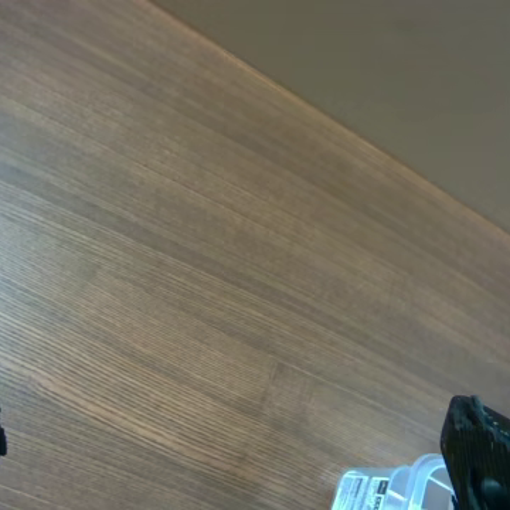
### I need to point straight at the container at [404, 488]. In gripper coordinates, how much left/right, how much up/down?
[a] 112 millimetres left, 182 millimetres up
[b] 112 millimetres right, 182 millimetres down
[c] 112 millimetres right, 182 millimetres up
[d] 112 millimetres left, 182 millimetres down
b

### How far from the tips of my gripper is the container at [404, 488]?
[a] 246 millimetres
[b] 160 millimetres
a

